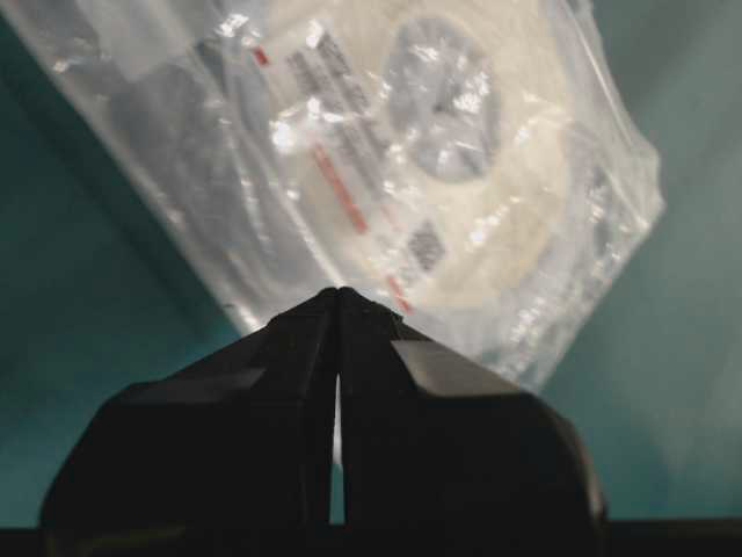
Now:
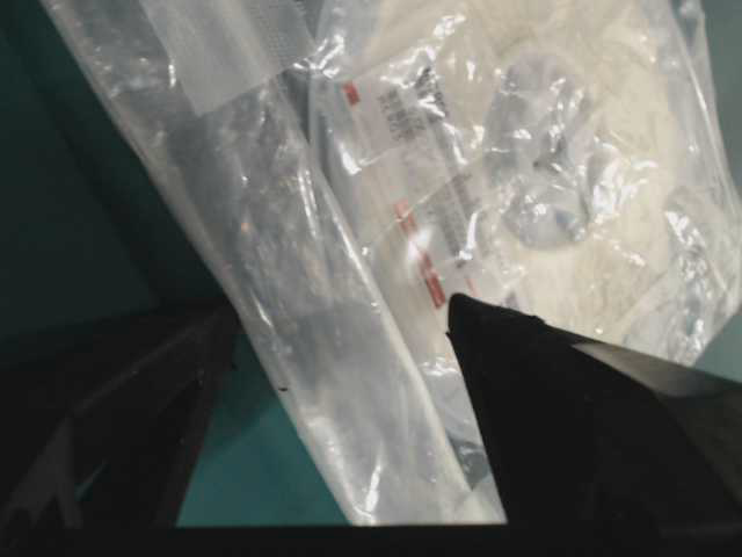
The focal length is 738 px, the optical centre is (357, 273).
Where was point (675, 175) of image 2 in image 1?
[570, 113]
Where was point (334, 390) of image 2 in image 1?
[274, 303]
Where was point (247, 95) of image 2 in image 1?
[170, 64]
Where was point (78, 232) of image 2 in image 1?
[41, 181]
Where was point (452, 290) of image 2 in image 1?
[371, 218]
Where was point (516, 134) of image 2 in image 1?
[413, 84]
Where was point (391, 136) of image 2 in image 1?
[300, 91]
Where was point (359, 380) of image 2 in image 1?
[295, 295]
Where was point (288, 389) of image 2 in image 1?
[232, 305]
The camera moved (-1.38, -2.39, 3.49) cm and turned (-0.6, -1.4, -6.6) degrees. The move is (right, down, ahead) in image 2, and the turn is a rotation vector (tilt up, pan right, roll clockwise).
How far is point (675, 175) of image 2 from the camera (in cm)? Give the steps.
In image 1: (570, 113)
Lens distortion: small
Without the rotation = (570, 113) rotated by (0.6, 1.4, 6.6) degrees = (608, 131)
Shift in x = 608 − 675 = -67 px
Pixels from centre = 608 − 357 = 251 px
Depth = (focal length × move right − pixels from centre × move ahead) ÷ shift = (738 × (-1.38) − 251 × 3.49) ÷ (-67) = (-1018.44 − 875.99) ÷ (-67) = -1894.43 ÷ (-67) = 28.3 cm
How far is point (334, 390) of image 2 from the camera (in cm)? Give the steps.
In image 1: (274, 303)
Lens distortion: small
Without the rotation = (274, 303) rotated by (0.6, 1.4, 6.6) degrees = (290, 287)
Shift in y = 287 − 390 = -103 px
Pixels from centre = 287 − 273 = 14 px
Depth = (focal length × move down − pixels from centre × move ahead) ÷ shift = (738 × (-2.39) − 14 × 3.49) ÷ (-103) = (-1763.82 − 48.86) ÷ (-103) = -1812.68 ÷ (-103) = 17.6 cm
